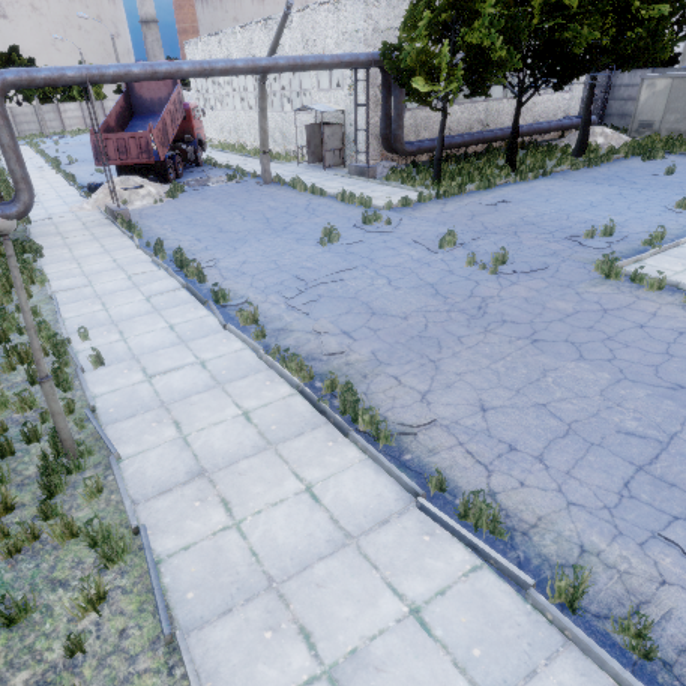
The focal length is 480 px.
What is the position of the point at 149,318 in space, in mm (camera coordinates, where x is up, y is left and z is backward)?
(533, 4482, -10853)

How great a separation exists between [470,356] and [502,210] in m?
11.0

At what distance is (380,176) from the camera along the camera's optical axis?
25349 millimetres

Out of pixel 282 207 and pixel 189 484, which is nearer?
pixel 189 484

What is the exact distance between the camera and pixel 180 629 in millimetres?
4296

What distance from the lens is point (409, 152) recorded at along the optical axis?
25670mm

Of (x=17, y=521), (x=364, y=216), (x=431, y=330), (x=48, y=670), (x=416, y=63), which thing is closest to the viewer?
(x=48, y=670)

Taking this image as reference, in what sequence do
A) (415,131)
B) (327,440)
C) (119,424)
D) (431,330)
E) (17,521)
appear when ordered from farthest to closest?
1. (415,131)
2. (431,330)
3. (119,424)
4. (327,440)
5. (17,521)

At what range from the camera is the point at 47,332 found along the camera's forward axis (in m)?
9.75

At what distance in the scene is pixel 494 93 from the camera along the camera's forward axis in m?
31.9

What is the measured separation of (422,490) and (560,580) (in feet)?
6.06

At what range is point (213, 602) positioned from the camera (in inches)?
184

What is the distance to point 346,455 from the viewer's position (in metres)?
6.62

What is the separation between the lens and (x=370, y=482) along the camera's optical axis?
20.0ft

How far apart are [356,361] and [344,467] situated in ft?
9.32

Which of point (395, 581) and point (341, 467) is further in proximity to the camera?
point (341, 467)

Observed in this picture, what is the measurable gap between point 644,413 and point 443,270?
21.4 ft

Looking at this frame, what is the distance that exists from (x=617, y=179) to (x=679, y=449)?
1895 cm

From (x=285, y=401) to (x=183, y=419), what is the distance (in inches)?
64.9

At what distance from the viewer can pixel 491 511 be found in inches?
225

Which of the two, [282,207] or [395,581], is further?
[282,207]

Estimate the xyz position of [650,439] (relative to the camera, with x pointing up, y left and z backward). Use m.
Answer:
(-1.34, -4.20, -6.81)

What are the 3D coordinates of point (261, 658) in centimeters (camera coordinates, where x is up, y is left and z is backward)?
(-289, 75, -421)
